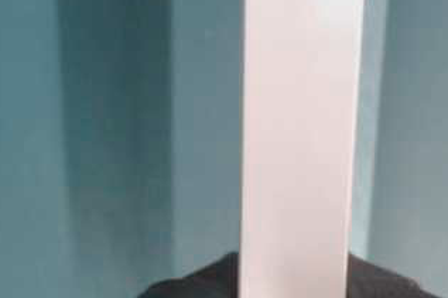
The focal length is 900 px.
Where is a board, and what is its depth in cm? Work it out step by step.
Pixel: (300, 105)
Opposite edges: (242, 211), (351, 214)
Size in pixels = sqrt((351 - 242)**2 + (214 - 211)**2) = 109 px
Real size ~ 1.5 cm
Depth = focal length * real size / size in pixels = 900 * 1.5 / 109 = 12.4 cm
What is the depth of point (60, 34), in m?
0.268
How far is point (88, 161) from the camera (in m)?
0.281
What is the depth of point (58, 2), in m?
0.264
